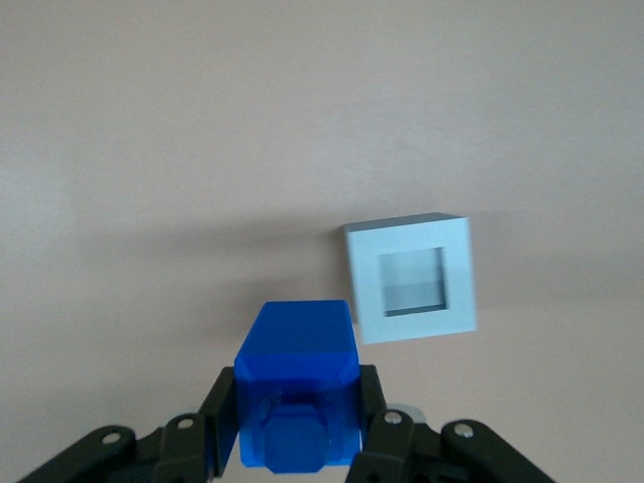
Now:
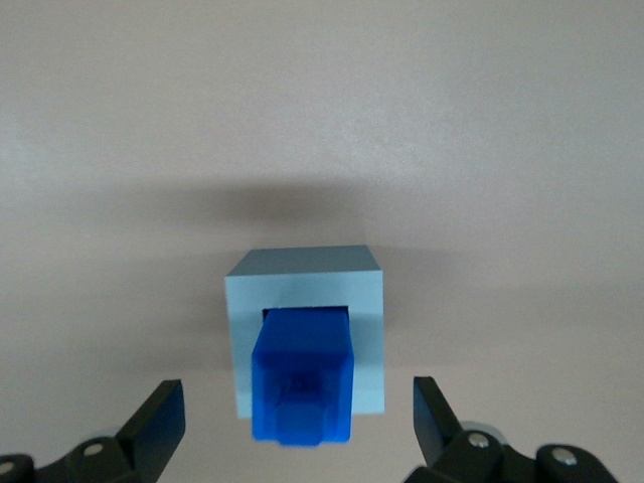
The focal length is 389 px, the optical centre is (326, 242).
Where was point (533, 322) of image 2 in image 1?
[577, 265]
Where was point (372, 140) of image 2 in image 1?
[435, 128]
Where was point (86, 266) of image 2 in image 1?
[213, 248]
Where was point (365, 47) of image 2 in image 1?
[424, 58]
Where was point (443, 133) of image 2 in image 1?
[490, 118]
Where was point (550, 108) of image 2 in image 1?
[573, 91]
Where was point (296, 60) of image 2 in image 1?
[371, 72]
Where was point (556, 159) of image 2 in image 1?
[582, 130]
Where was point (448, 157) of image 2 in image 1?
[495, 137]
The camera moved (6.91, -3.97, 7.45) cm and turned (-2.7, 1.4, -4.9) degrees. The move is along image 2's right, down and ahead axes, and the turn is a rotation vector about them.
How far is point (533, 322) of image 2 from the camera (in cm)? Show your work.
Same point in image 1: (577, 265)
Lens distortion: small
Corrected for the turn = (577, 265) rotated by (2.7, -1.4, 4.9) degrees = (561, 267)
Parallax in y = 267 - 322 = -55 px
Pixels from centre = 267 - 242 = 25 px
Depth = (focal length * move down - pixels from centre * move ahead) / parallax = (389 * (-3.97) - 25 * 7.45) / (-55) = (-1544.33 - 186.25) / (-55) = -1730.58 / (-55) = 31.5 cm
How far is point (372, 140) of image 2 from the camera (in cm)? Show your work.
Same point in image 1: (435, 128)
Lens distortion: small
Corrected for the turn = (435, 128) rotated by (2.7, -1.4, 4.9) degrees = (436, 118)
Parallax in x = 436 - 372 = 64 px
Pixels from centre = 436 - 326 = 110 px
Depth = (focal length * move right - pixels from centre * move ahead) / parallax = (389 * 6.91 - 110 * 7.45) / 64 = (2687.99 - 819.5) / 64 = 1868.49 / 64 = 29.2 cm
